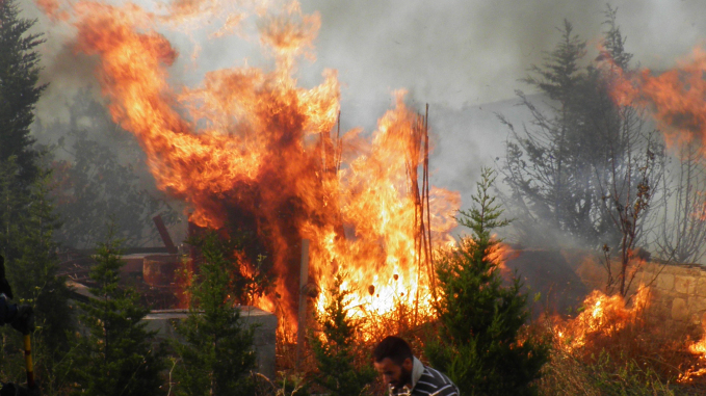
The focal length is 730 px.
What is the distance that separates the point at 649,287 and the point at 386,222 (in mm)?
4458

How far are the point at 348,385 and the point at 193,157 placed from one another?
7.38 m

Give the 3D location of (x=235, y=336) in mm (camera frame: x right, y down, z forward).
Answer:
(-971, 1152, 6086)

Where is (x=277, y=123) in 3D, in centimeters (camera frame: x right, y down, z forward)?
(-124, -123, 1218)

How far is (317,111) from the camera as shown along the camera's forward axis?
12215 millimetres

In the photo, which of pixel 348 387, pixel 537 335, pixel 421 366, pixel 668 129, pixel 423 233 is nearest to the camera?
pixel 421 366

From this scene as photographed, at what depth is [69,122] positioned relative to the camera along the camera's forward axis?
18.8 m

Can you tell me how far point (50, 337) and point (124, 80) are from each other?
576 centimetres

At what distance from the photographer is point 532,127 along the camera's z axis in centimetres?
1931

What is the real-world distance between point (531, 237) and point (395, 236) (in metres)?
7.00

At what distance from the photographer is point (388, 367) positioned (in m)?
3.97

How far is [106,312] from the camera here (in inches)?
245

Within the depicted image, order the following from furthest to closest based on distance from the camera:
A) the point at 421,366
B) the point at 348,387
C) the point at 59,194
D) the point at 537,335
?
the point at 59,194
the point at 537,335
the point at 348,387
the point at 421,366

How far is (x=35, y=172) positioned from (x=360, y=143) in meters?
5.31

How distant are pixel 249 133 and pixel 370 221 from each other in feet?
8.17

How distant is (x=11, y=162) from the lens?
11.6 m

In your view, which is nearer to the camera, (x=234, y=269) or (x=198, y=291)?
(x=198, y=291)

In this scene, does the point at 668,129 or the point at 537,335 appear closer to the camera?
the point at 537,335

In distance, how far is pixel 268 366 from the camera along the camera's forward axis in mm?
8537

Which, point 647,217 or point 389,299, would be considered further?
point 647,217

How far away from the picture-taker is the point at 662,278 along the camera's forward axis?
11.8 meters

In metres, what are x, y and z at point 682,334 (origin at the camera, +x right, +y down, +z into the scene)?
(4.88, 2.01, 10.45)

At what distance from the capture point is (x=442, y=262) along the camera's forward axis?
6625 mm
